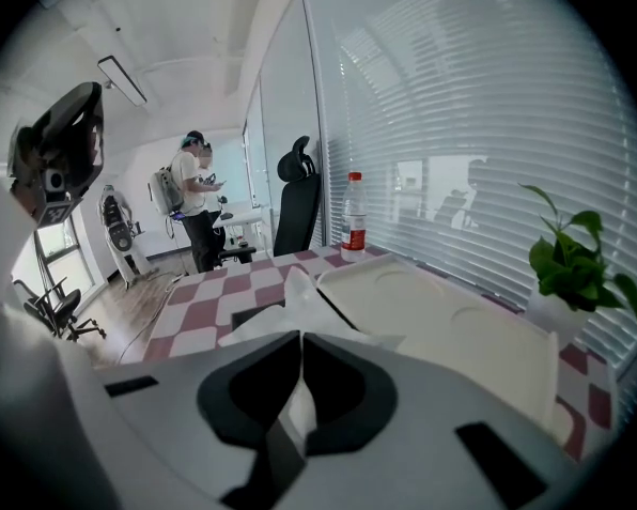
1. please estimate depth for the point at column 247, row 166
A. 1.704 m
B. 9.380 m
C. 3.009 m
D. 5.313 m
C
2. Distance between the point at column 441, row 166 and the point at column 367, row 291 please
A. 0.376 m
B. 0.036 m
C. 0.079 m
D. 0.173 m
A
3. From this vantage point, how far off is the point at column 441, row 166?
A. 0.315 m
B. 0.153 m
A
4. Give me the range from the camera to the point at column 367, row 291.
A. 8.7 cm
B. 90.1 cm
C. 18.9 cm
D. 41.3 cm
C
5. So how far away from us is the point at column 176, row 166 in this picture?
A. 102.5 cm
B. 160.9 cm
A
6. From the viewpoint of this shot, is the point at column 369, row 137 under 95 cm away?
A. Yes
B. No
A
